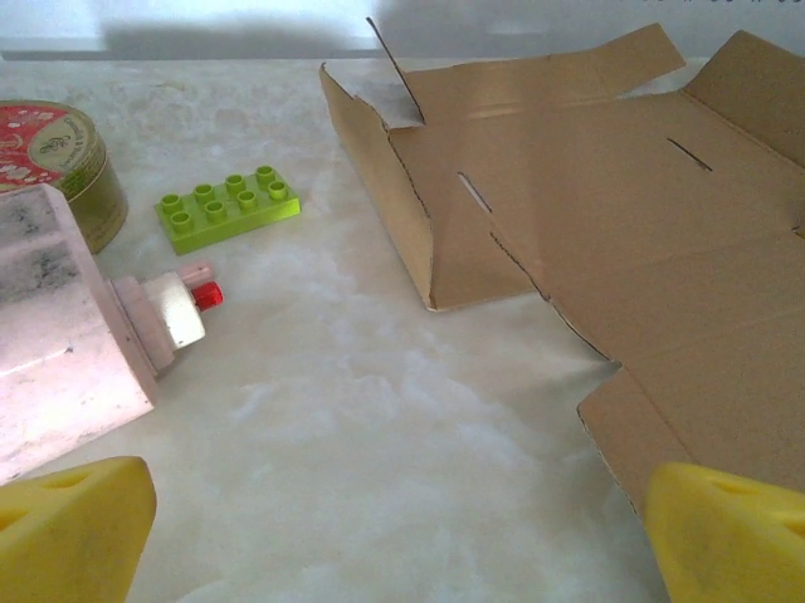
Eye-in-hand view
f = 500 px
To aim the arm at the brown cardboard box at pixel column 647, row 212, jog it 13.4cm right and 0.1cm up.
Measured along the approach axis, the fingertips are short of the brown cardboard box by 19.1cm.
